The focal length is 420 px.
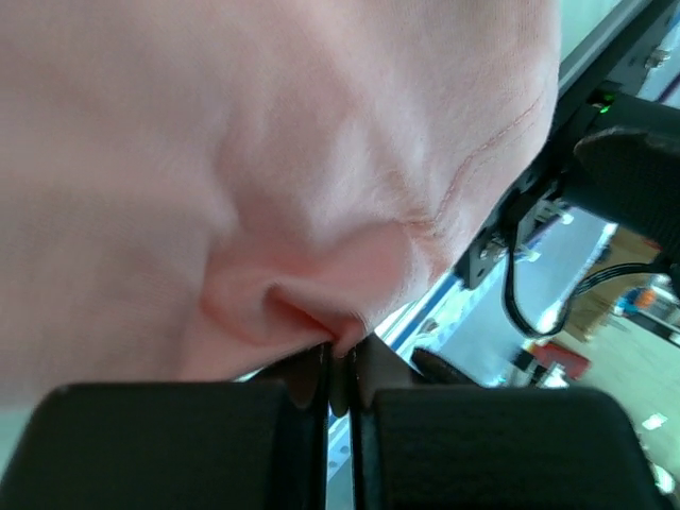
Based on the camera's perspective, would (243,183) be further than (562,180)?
No

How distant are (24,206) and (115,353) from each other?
3.6 cm

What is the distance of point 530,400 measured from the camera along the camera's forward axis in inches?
1.30

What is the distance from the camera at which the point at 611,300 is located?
0.80 metres

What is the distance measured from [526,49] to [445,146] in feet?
0.11

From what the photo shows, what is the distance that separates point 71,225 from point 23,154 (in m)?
0.01

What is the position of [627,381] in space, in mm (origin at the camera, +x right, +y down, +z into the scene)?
(1986, 865, 2876)

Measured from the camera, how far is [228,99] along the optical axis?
77 mm

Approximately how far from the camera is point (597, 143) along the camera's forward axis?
106 millimetres

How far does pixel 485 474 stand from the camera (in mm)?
30

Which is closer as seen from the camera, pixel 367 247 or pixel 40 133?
pixel 40 133

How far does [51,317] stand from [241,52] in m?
0.06

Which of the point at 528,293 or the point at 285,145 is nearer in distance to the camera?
the point at 285,145

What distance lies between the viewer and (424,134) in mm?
112

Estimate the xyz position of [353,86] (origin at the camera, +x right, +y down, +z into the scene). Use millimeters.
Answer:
(2, -38, 91)

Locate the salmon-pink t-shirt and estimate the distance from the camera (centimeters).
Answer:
(266,159), 8.8 centimeters

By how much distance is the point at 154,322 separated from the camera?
89 millimetres

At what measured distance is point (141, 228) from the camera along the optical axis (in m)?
0.08
